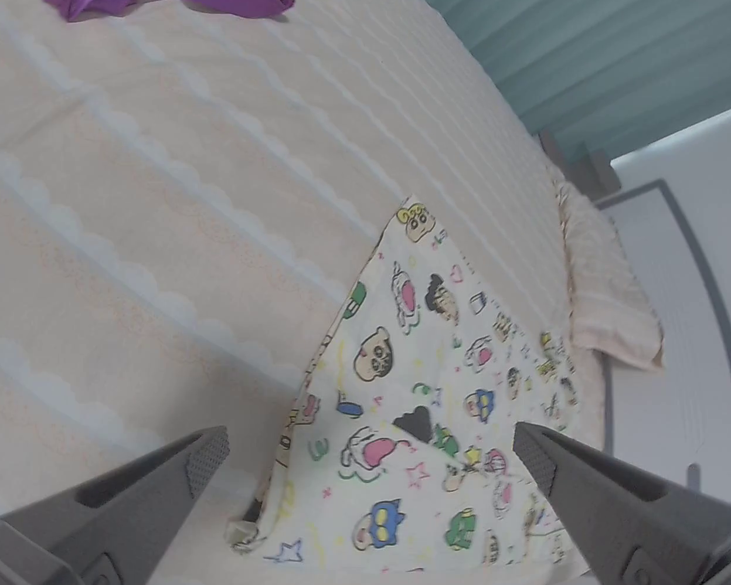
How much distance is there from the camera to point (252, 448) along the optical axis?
170 mm

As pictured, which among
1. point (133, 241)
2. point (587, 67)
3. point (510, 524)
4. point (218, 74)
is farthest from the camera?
point (587, 67)

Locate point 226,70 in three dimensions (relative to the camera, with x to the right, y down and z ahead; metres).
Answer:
(-0.127, -0.200, 0.221)

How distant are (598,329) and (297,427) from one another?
82.3 cm

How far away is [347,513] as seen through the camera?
0.179 metres

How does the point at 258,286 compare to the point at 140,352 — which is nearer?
the point at 140,352

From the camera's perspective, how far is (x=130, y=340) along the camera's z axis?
14.2 cm

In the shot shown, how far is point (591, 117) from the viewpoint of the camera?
1176mm

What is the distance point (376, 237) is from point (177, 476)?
0.253 metres

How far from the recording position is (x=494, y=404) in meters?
0.350

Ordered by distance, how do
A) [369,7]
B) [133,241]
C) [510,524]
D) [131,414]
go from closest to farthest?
[131,414]
[133,241]
[510,524]
[369,7]

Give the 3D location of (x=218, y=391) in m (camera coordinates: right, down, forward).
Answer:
(-0.088, 0.060, 0.168)

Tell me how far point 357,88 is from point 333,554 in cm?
46.9

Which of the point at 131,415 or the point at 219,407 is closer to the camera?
the point at 131,415

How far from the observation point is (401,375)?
0.261 meters

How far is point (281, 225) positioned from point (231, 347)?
0.098 metres

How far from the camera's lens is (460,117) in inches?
21.58

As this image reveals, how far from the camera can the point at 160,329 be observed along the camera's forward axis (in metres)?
0.155

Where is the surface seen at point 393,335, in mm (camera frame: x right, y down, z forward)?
(25, 38, 269)

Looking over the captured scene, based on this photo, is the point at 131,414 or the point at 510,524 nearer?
the point at 131,414

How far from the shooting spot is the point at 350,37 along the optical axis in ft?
1.221

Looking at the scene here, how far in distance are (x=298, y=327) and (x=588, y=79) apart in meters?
1.686

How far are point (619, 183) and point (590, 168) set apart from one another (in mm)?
173
